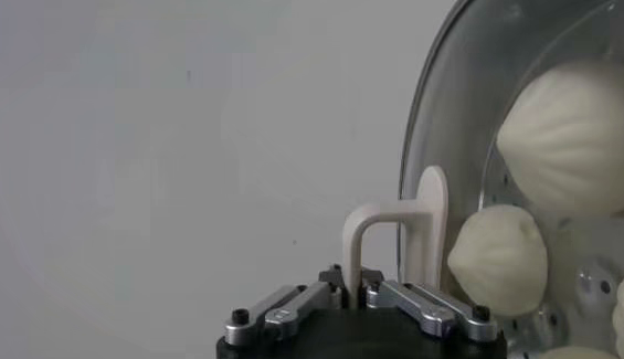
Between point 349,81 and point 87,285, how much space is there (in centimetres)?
46.5

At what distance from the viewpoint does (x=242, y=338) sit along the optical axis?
0.493 feet

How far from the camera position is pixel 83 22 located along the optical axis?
49.1 centimetres

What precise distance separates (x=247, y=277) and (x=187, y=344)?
133 millimetres

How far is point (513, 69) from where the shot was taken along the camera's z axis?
9.13 inches

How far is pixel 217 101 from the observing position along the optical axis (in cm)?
49.4

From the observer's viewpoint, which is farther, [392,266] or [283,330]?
[392,266]

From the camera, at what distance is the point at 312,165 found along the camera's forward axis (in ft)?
1.645

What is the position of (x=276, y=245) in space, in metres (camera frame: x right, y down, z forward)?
(-0.049, 0.093, 0.512)

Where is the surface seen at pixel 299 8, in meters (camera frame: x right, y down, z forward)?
(-0.015, -0.222, 0.476)

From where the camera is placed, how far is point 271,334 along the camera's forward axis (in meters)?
0.155

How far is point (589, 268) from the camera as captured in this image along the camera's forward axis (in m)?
0.193

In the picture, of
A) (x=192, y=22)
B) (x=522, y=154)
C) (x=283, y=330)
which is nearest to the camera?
(x=283, y=330)

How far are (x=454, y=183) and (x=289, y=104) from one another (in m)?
0.265

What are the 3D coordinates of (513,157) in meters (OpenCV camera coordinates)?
(0.106, -0.012, 0.186)

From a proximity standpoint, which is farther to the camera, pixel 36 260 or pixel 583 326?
pixel 36 260

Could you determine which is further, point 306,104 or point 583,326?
point 306,104

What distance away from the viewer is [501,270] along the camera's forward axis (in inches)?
8.93

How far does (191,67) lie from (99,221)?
0.247m

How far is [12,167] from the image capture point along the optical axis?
51.2 cm

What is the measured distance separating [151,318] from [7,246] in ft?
0.728

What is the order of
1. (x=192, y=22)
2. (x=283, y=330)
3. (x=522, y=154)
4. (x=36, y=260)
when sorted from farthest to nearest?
1. (x=36, y=260)
2. (x=192, y=22)
3. (x=522, y=154)
4. (x=283, y=330)

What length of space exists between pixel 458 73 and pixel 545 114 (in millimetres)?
84
